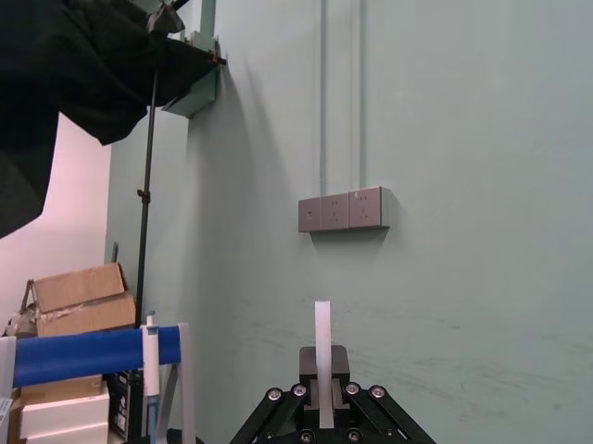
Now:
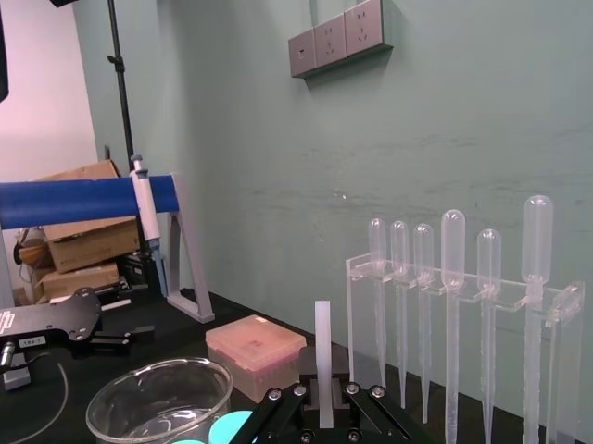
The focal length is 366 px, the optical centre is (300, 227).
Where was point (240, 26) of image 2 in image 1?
[257, 175]
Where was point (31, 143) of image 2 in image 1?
[45, 235]
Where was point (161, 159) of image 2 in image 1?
[167, 269]
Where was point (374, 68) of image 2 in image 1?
[372, 240]
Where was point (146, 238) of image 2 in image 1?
[146, 393]
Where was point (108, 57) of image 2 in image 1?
[138, 191]
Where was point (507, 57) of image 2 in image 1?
[486, 260]
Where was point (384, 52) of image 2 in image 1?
[382, 229]
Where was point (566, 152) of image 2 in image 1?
[541, 355]
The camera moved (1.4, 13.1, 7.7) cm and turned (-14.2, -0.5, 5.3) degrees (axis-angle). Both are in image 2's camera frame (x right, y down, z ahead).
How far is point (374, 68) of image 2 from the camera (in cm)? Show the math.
Match in image 1: (372, 240)
Lens distortion: small
Without the rotation = (372, 240) rotated by (14.2, 0.5, -5.3) degrees = (374, 141)
Disparity in y = 141 - 68 = 73 px
Pixels from centre = 141 - 227 = -86 px
Depth = (focal length · move down - pixels from centre · move ahead) / disparity = (366 · 13.1 - (-86) · 7.7) / 73 = (4794.6 - (-662.2)) / 73 = 5456.8 / 73 = 74.8 cm
